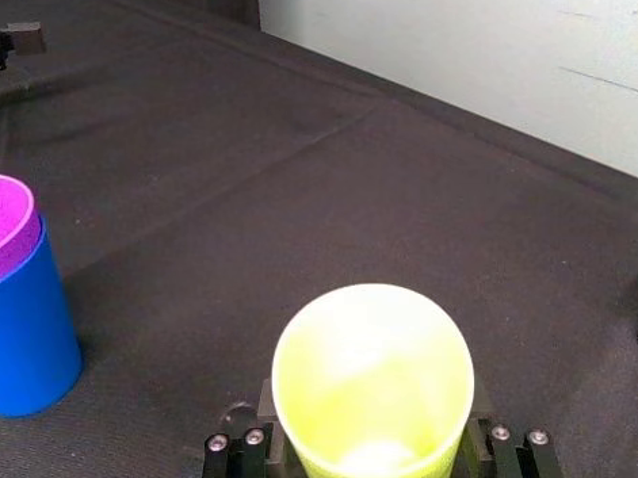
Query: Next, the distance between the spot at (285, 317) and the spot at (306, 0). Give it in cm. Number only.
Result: 77.4
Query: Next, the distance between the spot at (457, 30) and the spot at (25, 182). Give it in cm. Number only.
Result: 57.6
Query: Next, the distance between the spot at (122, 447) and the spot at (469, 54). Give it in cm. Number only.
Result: 66.6
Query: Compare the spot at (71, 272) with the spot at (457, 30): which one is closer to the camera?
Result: spot at (71, 272)
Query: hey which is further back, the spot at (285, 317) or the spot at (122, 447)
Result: spot at (285, 317)
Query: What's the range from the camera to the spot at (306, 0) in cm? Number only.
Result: 91.1
